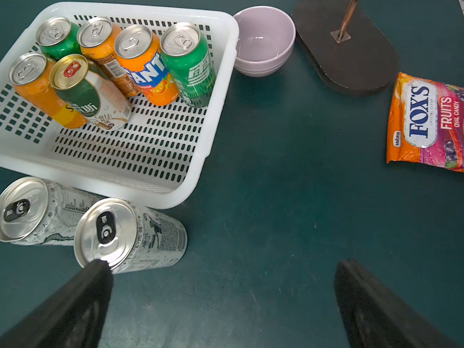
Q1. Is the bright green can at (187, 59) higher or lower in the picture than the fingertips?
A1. The bright green can at (187, 59) is higher in the picture.

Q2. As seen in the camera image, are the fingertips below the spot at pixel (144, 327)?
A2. No.

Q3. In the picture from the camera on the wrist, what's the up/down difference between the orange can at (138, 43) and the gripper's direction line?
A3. The end-effector-frame vertical offset from the gripper line to the orange can at (138, 43) comes out to 2.2 inches up.

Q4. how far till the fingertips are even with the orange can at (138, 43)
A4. Only counting the approach direction, the orange can at (138, 43) is forward of the fingertip plane by 10.9 inches.

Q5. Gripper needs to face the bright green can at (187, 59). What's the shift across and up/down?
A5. Lining up the fingers on the bright green can at (187, 59) means moving them 1.6 inches left and 1.6 inches up.

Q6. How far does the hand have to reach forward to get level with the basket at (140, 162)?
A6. Looking down the gripper's axis, the fingertips are behind the basket at (140, 162) by 10.2 inches.

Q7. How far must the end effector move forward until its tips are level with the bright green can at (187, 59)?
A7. The fingertips would come level with the bright green can at (187, 59) after a forward move of 10.0 inches.

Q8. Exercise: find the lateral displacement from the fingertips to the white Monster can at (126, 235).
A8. To line the gripper up with the white Monster can at (126, 235), it needs to move 3.0 inches left.

